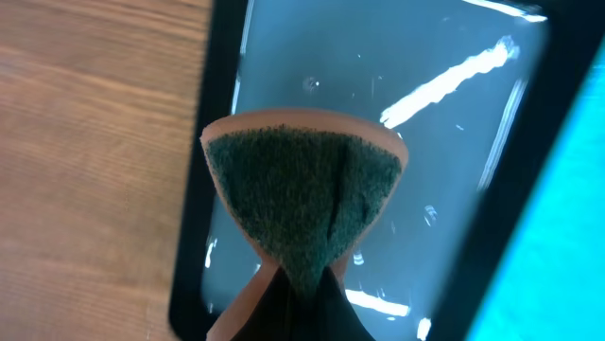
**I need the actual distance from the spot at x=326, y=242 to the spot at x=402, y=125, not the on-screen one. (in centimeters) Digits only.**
13.0

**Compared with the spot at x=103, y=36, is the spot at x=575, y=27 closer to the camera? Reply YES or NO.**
YES

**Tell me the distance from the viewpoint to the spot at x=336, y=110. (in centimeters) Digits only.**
19.3

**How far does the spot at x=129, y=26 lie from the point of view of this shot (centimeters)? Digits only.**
20.6

